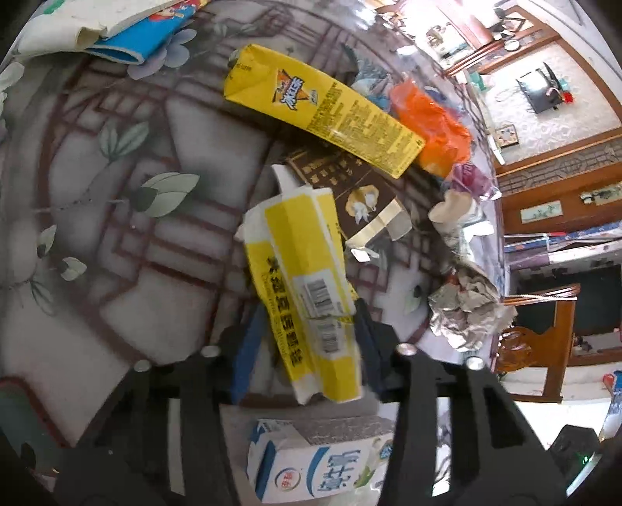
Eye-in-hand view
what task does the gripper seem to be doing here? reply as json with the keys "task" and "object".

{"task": "picking up or moving packaging on a cluttered table", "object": "crumpled yellow and white package"}

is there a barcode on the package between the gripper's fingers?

yes, there's a barcode on its white label area.

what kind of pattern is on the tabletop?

it has green leaves and pale flowers along with reddish-brown lattice lines.

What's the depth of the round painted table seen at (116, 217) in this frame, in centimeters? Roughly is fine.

Approximately 10 cm.

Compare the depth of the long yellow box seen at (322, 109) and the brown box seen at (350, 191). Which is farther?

The brown box.

